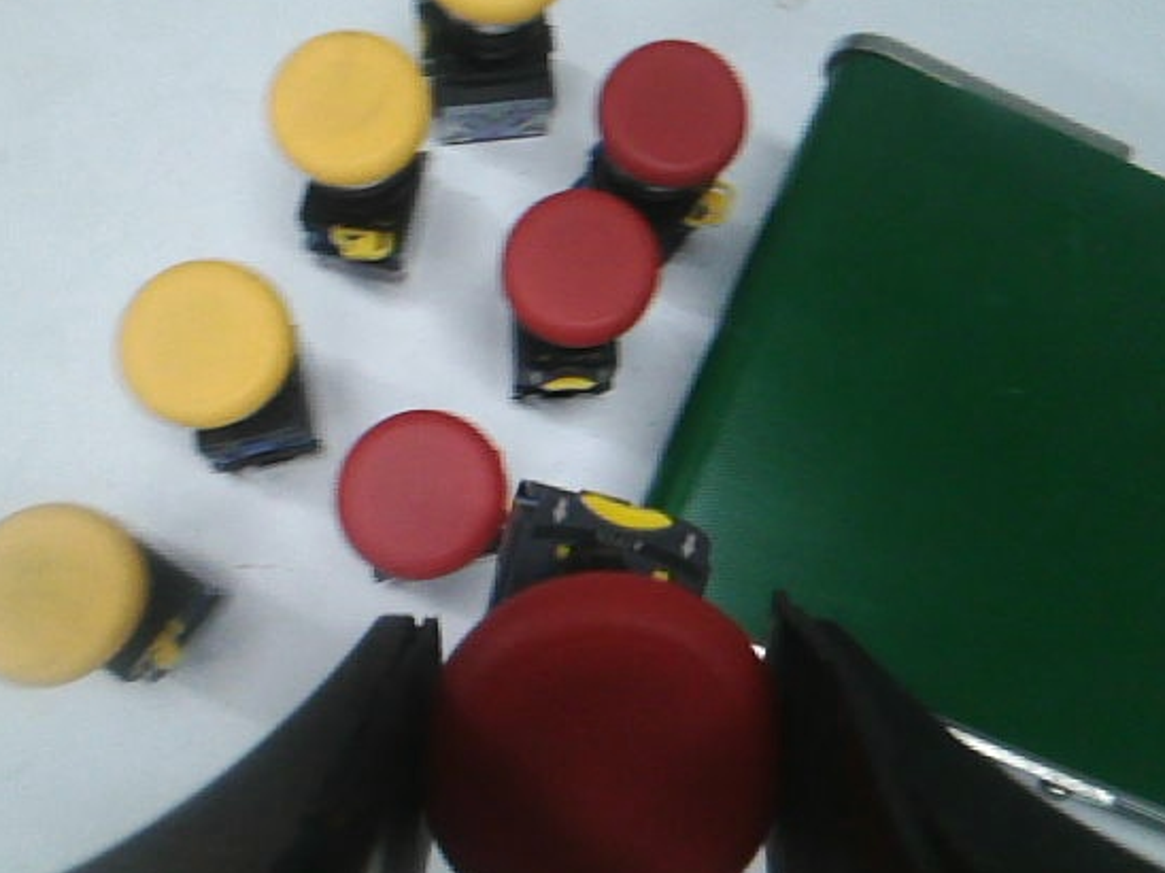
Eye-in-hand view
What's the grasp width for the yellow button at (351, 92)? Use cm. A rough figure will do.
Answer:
4
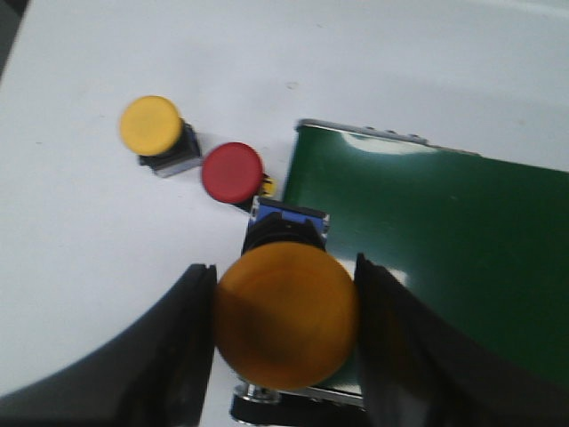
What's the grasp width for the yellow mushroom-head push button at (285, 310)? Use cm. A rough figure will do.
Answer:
4
